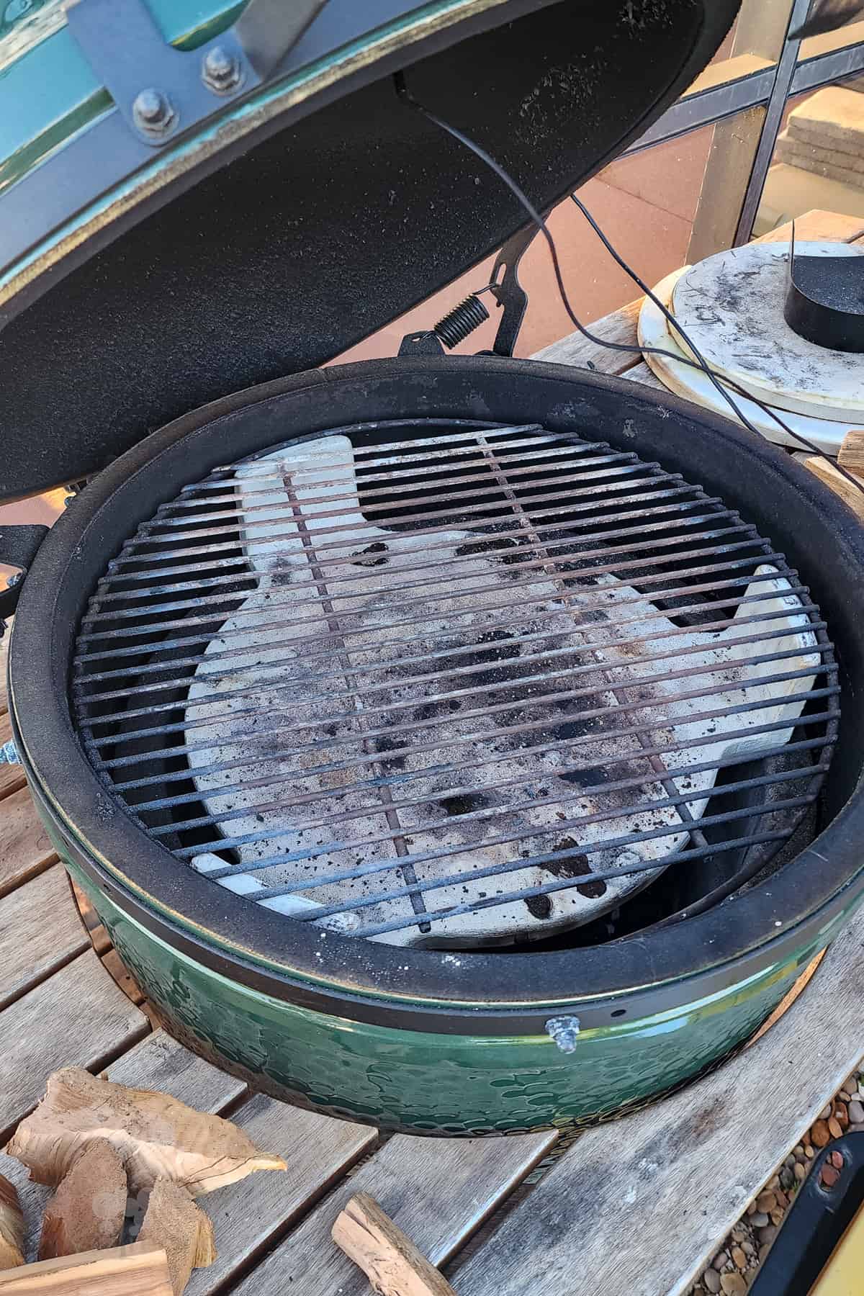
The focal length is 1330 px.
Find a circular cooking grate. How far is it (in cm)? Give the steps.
Pixel: (455, 685)
Endpoints: (77, 664), (833, 705)
Size in the image = sqrt((833 - 77)^2 + (705 - 664)^2) = 757 px
Real size: about 48.0 cm
Distance = focal length * real size / size in the image = 1330 * 48.0 / 757 = 84.3 cm
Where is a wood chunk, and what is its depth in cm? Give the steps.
Pixel: (86, 1204)
Endpoints: (52, 1258), (113, 1148)
Size in the image = sqrt((113 - 52)^2 + (1258 - 1148)^2) = 126 px
Real size: about 6.7 cm
Distance = focal length * real size / size in the image = 1330 * 6.7 / 126 = 70.7 cm
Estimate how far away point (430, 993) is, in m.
0.62
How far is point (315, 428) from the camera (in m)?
0.95
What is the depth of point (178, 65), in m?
0.53
